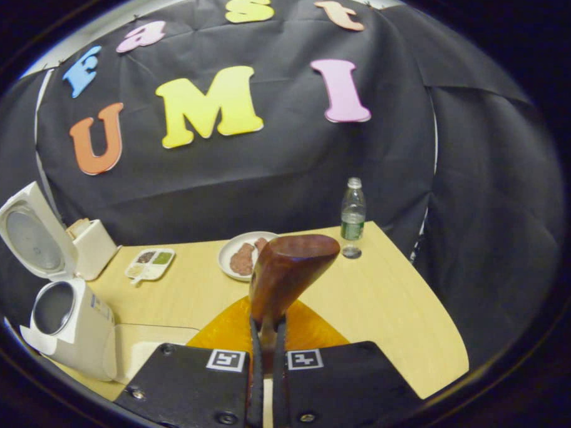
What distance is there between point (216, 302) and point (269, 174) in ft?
1.62

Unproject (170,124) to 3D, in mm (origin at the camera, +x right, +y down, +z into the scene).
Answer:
(-401, -372, 571)

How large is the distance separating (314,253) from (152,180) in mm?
758

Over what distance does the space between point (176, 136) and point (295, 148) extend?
1.405 feet

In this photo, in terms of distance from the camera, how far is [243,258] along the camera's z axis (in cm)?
53.9

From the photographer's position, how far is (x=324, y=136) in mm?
659

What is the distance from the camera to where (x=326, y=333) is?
9.1 centimetres

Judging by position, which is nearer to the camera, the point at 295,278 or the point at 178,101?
the point at 295,278

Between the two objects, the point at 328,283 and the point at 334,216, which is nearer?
the point at 328,283

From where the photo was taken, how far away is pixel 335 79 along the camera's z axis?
0.58m

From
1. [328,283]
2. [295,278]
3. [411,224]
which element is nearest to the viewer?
[295,278]

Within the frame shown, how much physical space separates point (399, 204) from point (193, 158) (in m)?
0.88

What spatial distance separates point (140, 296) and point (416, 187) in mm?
1144

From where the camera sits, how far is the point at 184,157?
62.6cm

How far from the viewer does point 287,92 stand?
0.59m

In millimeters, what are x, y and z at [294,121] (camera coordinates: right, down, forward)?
(39, -362, 634)

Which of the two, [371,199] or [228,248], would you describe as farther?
[371,199]

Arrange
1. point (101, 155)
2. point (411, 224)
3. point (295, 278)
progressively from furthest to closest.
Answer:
point (411, 224) > point (101, 155) > point (295, 278)

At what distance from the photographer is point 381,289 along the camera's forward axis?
40.0 cm

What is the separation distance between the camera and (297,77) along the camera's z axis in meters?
0.57

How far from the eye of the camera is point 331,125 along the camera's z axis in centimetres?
64.8

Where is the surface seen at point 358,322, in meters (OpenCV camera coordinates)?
(0.151, 0.241, 0.329)

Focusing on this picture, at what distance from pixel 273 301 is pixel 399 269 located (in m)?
0.48
